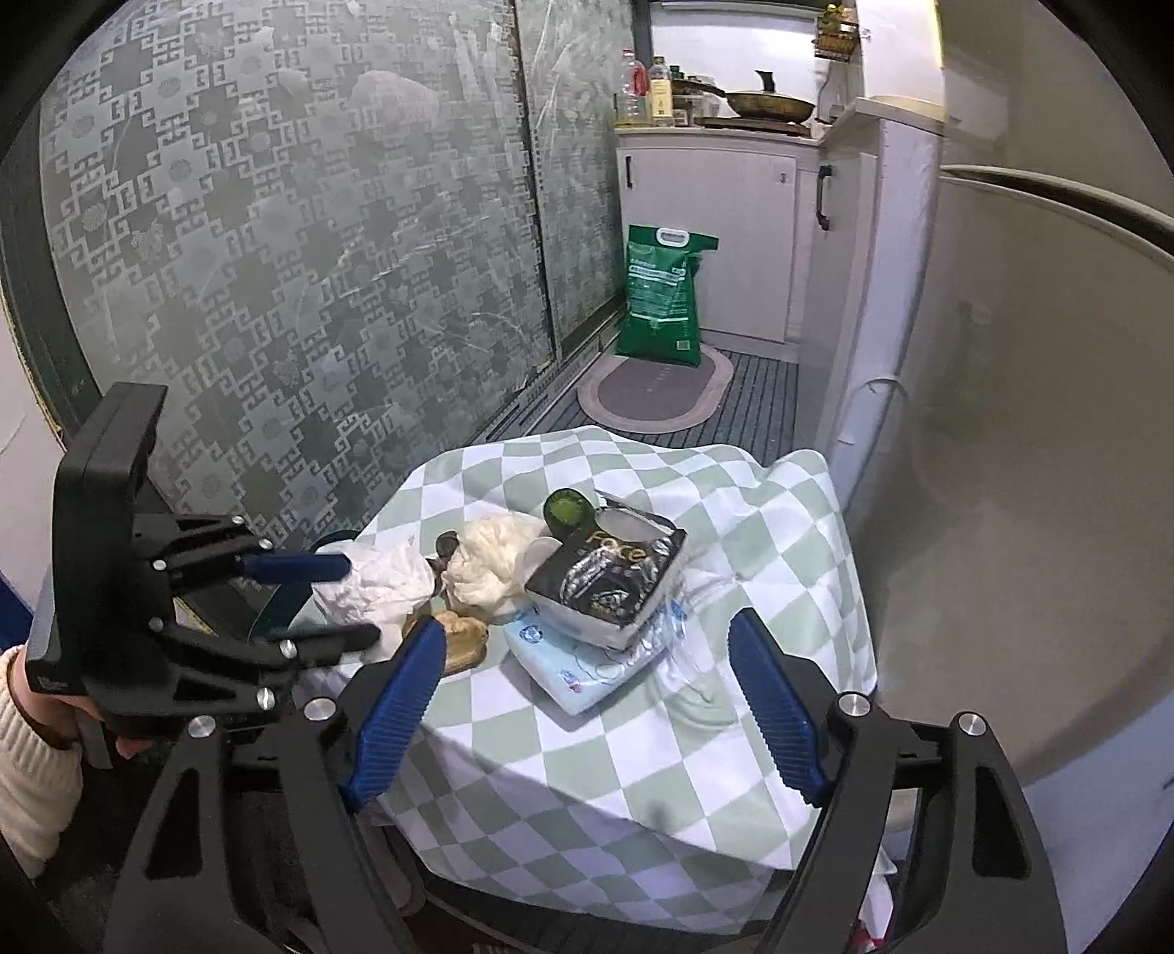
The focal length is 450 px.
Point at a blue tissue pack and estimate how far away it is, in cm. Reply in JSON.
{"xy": [573, 660], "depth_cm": 19.2}
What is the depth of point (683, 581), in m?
0.231
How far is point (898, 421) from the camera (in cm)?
37.7
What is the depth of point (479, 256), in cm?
74.5
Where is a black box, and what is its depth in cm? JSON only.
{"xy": [604, 573], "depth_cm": 20.7}
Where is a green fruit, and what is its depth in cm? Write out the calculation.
Location: (565, 505)
Endpoints: (547, 522), (588, 500)
Span in pixels = √((588 - 547)² + (522 - 500)²) = 47 px
True span ≈ 2.7 cm
Distance = focal length × true span / span in pixels = 450 × 2.7 / 47 = 25.9 cm
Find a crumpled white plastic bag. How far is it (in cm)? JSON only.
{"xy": [382, 579], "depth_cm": 22.8}
